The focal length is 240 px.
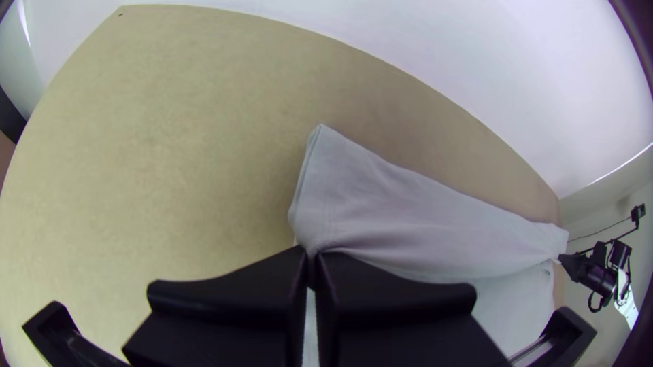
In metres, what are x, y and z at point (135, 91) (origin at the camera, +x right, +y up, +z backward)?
(-0.149, 0.081, -0.145)

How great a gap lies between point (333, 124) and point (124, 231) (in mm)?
182

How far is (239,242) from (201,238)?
0.082ft

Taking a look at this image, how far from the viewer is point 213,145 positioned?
15.5cm

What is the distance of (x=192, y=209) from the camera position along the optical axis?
13.7cm

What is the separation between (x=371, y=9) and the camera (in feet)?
0.674

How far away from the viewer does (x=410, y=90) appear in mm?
258

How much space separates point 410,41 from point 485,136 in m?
0.204

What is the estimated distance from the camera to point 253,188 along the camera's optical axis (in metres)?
0.156

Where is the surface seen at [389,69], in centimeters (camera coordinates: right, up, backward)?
(9.7, 14.7, -25.8)

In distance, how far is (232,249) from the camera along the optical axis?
0.139 meters

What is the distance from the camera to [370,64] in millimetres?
247

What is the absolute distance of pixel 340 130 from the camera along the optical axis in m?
0.196

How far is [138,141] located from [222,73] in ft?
0.300

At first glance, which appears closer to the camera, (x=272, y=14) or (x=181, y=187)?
(x=181, y=187)

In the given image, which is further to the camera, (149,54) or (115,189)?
(149,54)

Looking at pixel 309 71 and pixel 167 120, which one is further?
pixel 309 71

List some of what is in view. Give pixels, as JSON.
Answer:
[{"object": "t-shirt", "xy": [409, 204]}]
